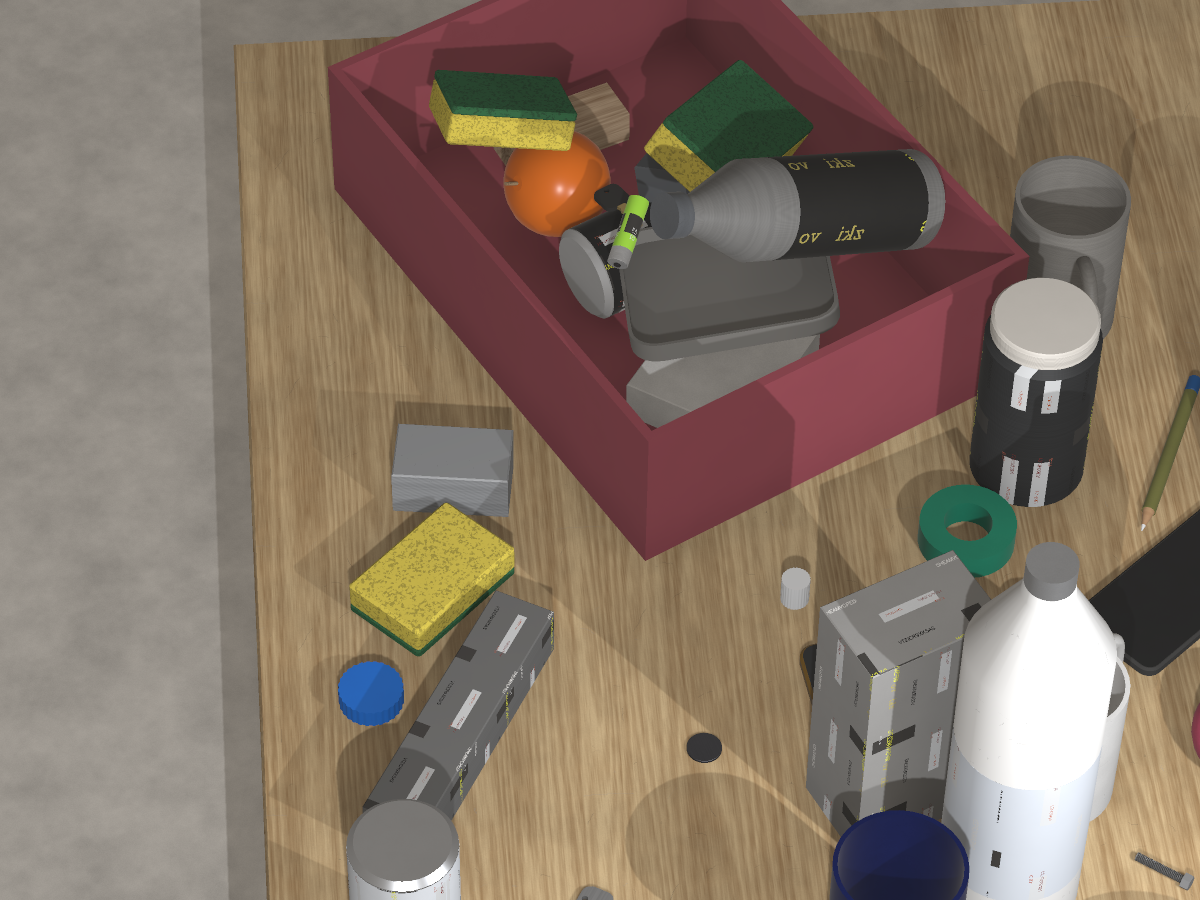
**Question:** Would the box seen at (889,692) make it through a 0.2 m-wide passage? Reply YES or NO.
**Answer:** YES.

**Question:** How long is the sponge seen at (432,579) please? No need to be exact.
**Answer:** 0.1 m.

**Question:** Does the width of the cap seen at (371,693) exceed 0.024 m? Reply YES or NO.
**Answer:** YES.

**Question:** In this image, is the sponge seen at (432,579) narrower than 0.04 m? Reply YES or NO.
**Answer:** NO.

